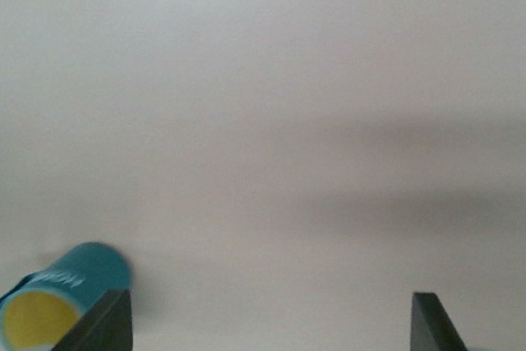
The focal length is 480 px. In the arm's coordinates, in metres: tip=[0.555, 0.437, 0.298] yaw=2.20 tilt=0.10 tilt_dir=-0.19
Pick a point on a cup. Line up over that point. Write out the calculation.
Cup: pixel (54, 293)
Spot straight below the gripper: (316, 134)
Gap right in the image ≈ -0.222 m
Gap up in the image ≈ -0.124 m
Image right, in the arm's axes = (cos(yaw), sin(yaw)) = (cos(2.20), sin(2.20)) = (-0.589, 0.808)
Image up, in the arm's axes = (-sin(yaw), cos(yaw)) = (-0.808, -0.589)
Move = gap right * image right + gap up * image up = -0.222 * (-0.589, 0.808) + (-0.124) * (-0.808, -0.589) = (0.231, -0.106) m
Goal = tip + move = (0.555, 0.437) + (0.231, -0.106) = (0.786, 0.331) m
Length of the move = sqrt(0.231^2 + (-0.106)^2) = 0.254 m
Already lined up (within 0.02 m)? 0.254 >= 0.02, so no
